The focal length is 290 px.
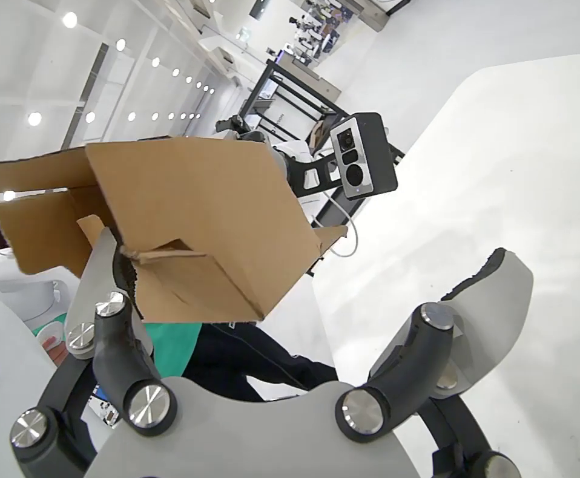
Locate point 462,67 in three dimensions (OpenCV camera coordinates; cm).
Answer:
(109.3, -107.9, 182.7)

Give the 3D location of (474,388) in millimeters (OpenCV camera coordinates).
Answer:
(190, 159, 324)

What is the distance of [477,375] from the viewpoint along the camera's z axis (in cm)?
8.2

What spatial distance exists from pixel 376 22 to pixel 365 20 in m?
0.168

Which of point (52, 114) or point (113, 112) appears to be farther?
point (113, 112)

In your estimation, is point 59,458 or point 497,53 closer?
point 59,458

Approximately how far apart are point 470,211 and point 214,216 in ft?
1.436

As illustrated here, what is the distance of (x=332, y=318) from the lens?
24.03 inches

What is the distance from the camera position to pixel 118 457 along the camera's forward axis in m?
0.054

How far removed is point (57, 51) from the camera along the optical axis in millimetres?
3290

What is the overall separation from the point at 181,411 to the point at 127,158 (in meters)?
0.088

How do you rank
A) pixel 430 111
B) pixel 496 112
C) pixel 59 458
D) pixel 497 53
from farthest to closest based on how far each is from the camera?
pixel 430 111 > pixel 497 53 > pixel 496 112 > pixel 59 458

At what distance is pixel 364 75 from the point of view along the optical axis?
12.120ft

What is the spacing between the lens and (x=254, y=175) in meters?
0.159

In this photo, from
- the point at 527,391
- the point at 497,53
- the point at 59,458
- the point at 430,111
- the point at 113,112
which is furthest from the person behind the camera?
the point at 113,112

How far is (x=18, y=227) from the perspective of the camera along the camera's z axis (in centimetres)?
12.1

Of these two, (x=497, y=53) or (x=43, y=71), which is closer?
(x=497, y=53)

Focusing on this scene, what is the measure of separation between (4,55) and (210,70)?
12.479 feet

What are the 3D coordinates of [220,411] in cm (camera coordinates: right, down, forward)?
(-1.6, 3.7, 6.3)

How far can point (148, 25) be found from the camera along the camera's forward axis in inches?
176.42

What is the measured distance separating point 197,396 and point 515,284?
0.318 feet

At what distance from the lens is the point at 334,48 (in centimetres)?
485.0

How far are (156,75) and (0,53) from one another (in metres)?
2.704
